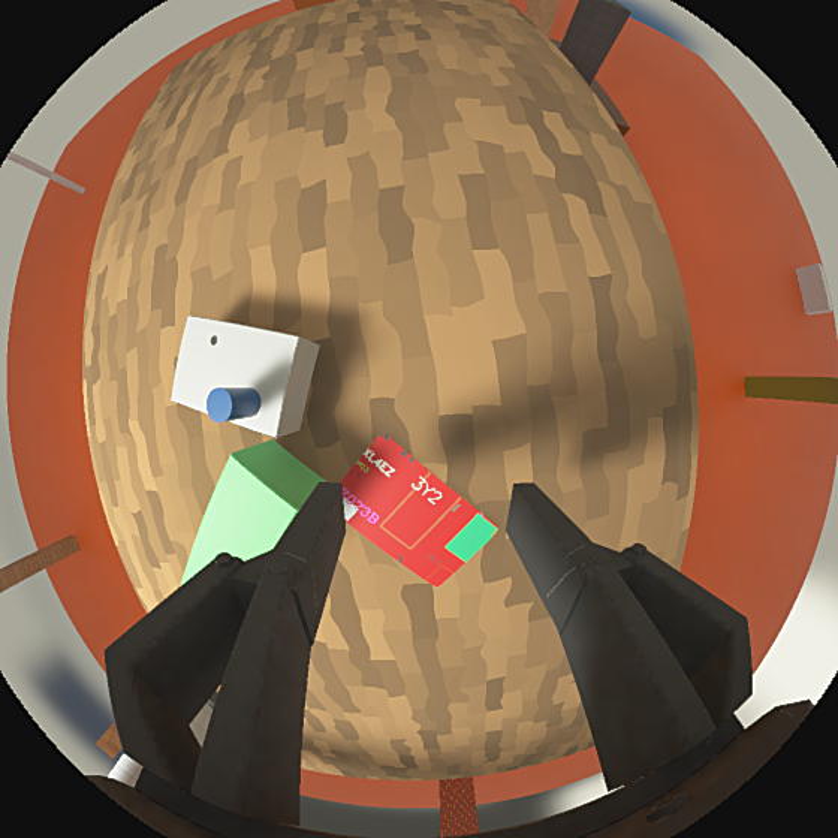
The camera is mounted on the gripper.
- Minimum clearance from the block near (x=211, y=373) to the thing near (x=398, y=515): 4cm
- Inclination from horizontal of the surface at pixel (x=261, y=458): 90 deg
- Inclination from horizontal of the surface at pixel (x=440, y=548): 0 deg
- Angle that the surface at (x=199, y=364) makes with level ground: 0 deg
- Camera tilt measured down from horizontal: 85 deg
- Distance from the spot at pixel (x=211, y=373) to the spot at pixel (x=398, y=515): 13cm
